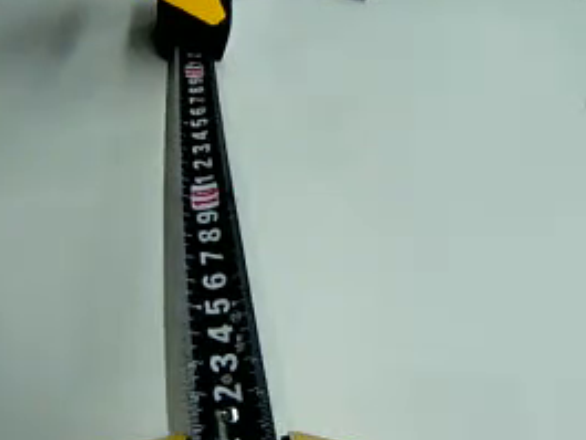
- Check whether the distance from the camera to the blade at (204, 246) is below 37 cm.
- yes
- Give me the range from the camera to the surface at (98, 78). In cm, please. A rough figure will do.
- about 24 cm
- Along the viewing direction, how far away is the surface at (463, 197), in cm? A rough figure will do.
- about 22 cm
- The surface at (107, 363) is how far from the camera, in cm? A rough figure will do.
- about 14 cm
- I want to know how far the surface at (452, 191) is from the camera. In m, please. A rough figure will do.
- about 0.22 m
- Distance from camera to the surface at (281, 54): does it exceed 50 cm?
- no
